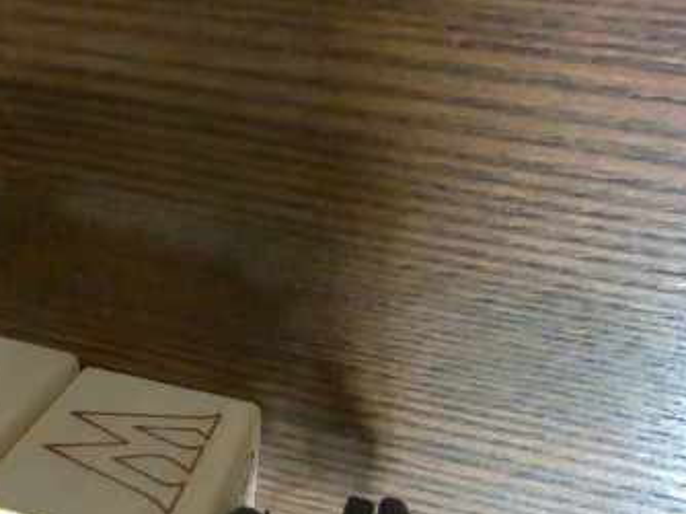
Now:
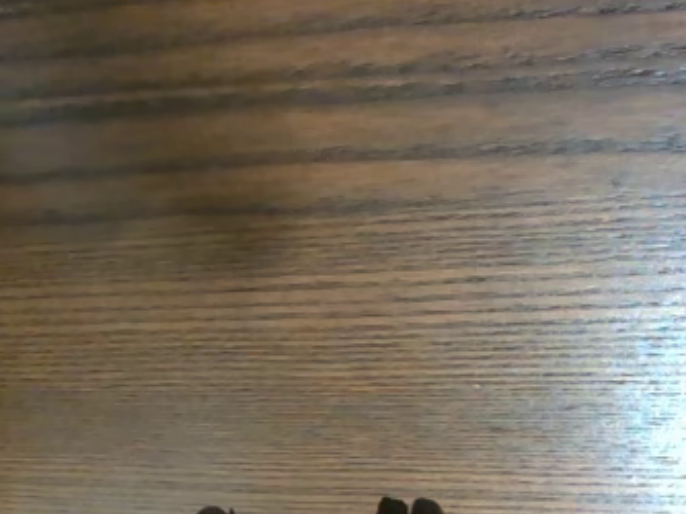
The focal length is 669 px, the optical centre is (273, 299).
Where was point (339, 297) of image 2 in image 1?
out of view
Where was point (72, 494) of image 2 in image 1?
[466, 489]
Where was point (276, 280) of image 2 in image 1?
out of view
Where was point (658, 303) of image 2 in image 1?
out of view
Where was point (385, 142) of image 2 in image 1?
out of view
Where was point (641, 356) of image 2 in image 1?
out of view
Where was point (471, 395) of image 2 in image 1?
out of view
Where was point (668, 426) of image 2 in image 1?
out of view
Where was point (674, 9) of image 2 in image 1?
out of view
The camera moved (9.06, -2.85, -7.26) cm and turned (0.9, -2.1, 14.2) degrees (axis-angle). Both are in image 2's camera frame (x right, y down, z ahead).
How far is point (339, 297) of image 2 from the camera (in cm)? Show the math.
Same point in image 1: out of view, so can't triangulate
Estimated depth ≈ 13.0 cm
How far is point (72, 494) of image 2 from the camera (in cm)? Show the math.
Same point in image 1: (466, 489)
Lens distortion: small
Without the rotation = (466, 489) rotated by (-0.9, 2.1, -14.2) degrees = (536, 446)
Disparity in x = 536 - 72 = 464 px
Pixels from centre = 536 - 273 = 263 px
Depth = (focal length × move right - pixels from centre × move ahead) / disparity = (669 × 9.06 - 263 × (-7.26)) / 464 = (6061.14 - (-1909.38)) / 464 = 7970.52 / 464 = 17.2 cm
